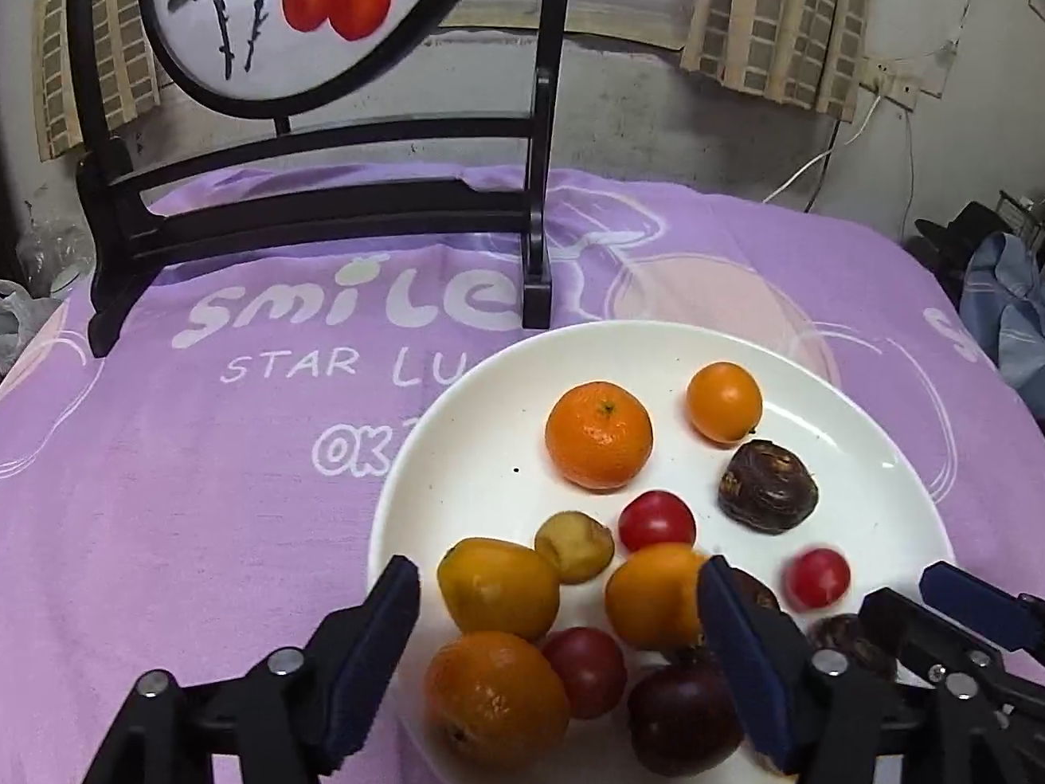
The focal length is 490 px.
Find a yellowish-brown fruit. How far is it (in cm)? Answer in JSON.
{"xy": [495, 584], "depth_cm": 14.7}
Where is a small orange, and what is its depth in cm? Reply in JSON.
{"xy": [596, 425], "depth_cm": 19.4}
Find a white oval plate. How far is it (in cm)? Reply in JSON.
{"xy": [473, 468], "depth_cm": 20.6}
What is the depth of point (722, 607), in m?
0.09
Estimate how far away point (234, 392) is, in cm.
22.9
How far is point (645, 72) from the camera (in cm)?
71.0
